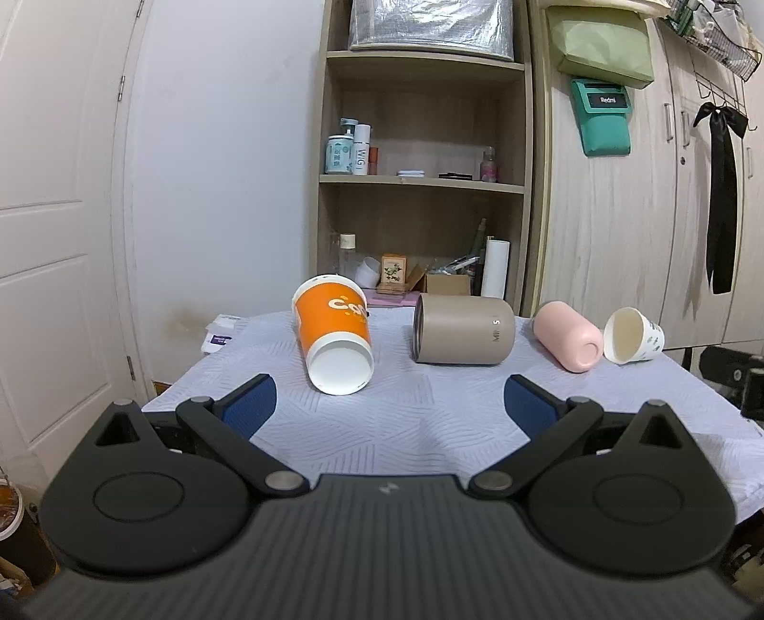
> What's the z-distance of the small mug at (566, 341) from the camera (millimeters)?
Around 364 mm.
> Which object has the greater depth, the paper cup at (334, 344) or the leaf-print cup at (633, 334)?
The leaf-print cup.
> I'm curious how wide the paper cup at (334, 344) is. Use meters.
Around 0.070 m.
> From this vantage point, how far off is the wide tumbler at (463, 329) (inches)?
Around 14.1 in.
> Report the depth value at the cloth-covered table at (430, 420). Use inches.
Around 11.0 in.
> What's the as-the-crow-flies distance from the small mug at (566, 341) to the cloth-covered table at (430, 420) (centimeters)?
Around 19.3 cm.
